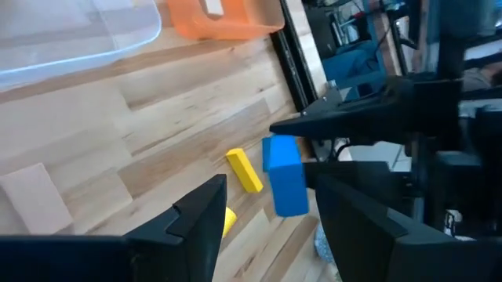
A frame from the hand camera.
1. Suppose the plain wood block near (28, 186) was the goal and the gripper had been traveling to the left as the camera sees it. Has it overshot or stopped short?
stopped short
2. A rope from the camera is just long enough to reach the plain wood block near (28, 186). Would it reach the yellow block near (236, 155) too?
no
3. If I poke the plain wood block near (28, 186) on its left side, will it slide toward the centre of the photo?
yes
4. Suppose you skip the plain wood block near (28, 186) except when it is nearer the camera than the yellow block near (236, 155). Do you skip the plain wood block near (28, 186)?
no
